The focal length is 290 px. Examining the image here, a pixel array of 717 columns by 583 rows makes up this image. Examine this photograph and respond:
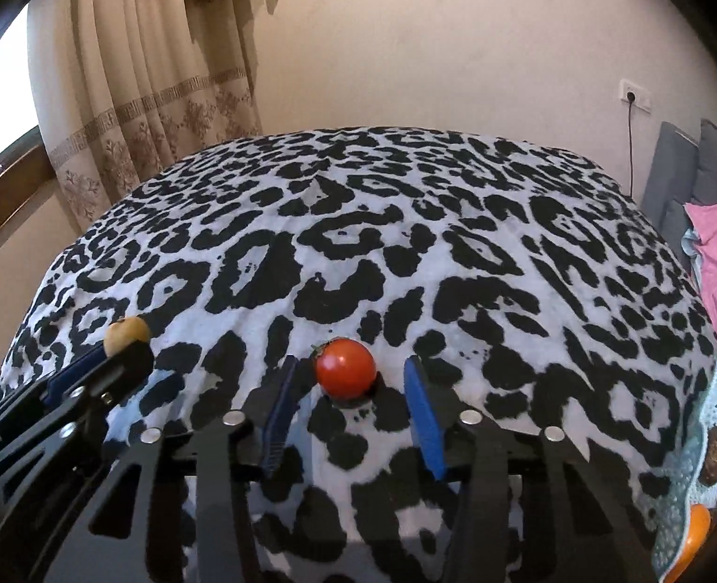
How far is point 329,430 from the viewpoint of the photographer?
11.9cm

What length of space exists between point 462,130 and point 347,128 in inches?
28.68

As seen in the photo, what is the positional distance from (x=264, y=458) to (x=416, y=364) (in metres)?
0.064

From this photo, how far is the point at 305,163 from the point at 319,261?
0.562ft

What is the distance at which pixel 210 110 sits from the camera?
27.65 inches

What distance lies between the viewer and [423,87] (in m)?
0.802

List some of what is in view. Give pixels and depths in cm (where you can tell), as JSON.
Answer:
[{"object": "light blue fruit basket", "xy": [700, 452]}, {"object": "red tomato", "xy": [346, 369], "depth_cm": 11.9}, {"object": "orange fruit", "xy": [692, 530]}]

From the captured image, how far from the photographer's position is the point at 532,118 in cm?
74.6

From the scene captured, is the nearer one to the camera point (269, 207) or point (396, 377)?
point (396, 377)

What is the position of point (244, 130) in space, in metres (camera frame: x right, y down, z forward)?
(-0.472, -0.677, 1.002)

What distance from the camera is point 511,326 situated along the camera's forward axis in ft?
0.466

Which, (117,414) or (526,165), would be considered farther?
(526,165)

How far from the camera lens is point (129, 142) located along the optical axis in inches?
18.15

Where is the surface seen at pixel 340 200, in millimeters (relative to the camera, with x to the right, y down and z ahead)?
(-15, -76, 233)

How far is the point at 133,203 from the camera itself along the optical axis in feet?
0.980

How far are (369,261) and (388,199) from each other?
7.6 cm

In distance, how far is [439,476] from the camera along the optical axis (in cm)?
6.2

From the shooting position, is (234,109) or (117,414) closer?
(117,414)
